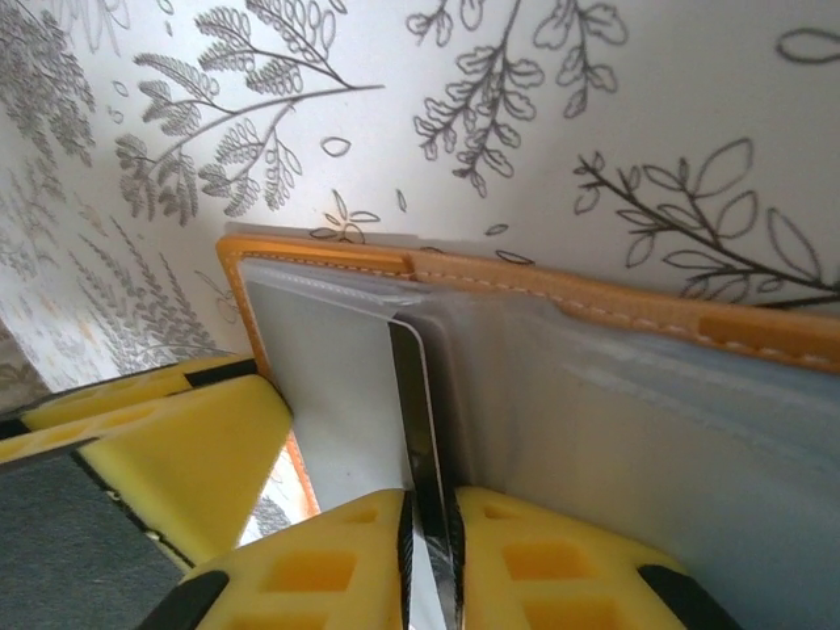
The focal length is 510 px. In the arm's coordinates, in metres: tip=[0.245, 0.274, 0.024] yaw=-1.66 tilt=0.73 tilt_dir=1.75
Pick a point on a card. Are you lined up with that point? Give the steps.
Card: pixel (418, 408)
Going straight down, the gripper lands at: (433, 506)
Gap right in the picture ≈ -0.005 m
Gap up in the picture ≈ 0.020 m
Picture right, in the arm's axes = (cos(yaw), sin(yaw)) = (cos(-1.66), sin(-1.66)) = (-0.089, -0.996)
Picture up, in the arm's axes = (-sin(yaw), cos(yaw)) = (0.996, -0.089)
Move = gap right · picture right + gap up · picture up = -0.005 · (-0.089, -0.996) + 0.020 · (0.996, -0.089) = (0.020, 0.003) m
Target = tip + move = (0.245, 0.274) + (0.020, 0.003) = (0.265, 0.277) m
Distance to move = √(0.020² + 0.003²) = 0.02022 m
Lined up (within 0.02 m)? 0.02022 ≥ 0.02, so no
